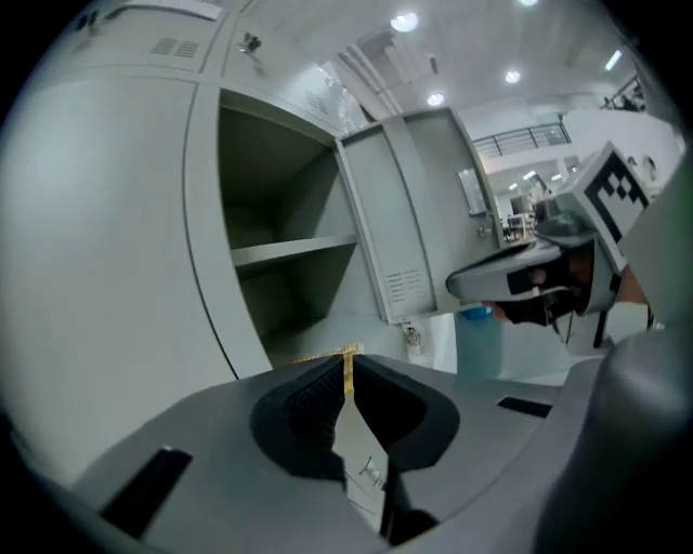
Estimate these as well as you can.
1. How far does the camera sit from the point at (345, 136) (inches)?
11.0 in
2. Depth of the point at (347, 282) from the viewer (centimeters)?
42.9 cm
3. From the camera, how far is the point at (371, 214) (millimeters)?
313 mm
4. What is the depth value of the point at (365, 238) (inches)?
12.3 in
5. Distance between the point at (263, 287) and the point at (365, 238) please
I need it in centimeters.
40.6 cm
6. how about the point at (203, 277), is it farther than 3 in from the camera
Yes
